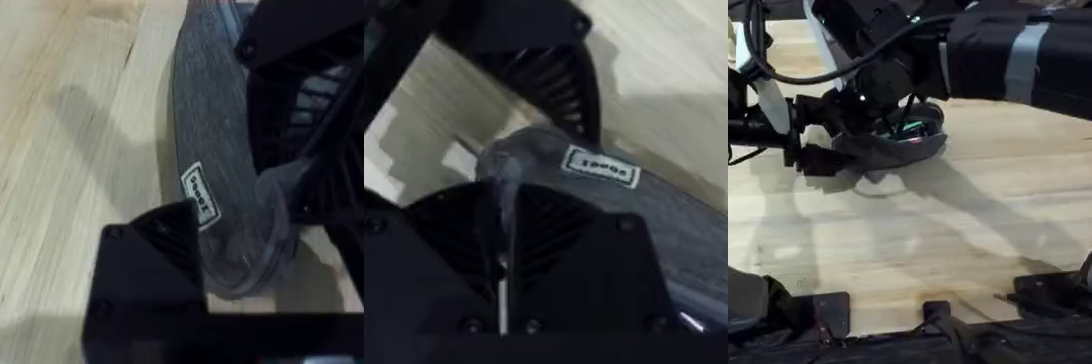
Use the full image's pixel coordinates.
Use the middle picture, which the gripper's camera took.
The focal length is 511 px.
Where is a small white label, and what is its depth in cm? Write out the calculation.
Pixel: (603, 165)
Endpoints: (563, 155), (639, 181)
Apparent size = sqrt((639 - 563)^2 + (181 - 155)^2) = 80 px
Real size: about 3.7 cm
Depth = focal length * real size / apparent size = 511 * 3.7 / 80 = 23.6 cm
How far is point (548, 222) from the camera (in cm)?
15.3
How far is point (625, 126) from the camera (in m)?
0.294
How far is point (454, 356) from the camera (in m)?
0.102
